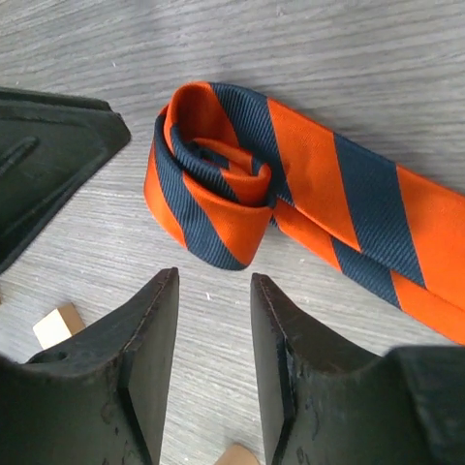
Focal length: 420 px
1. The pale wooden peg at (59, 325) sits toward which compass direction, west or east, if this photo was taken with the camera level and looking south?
East.
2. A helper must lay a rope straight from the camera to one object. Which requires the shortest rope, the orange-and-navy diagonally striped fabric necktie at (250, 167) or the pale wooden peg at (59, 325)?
The orange-and-navy diagonally striped fabric necktie.
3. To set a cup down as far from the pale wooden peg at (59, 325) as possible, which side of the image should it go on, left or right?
Right.
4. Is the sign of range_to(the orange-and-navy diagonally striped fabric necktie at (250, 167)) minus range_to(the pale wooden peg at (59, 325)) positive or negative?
Negative.
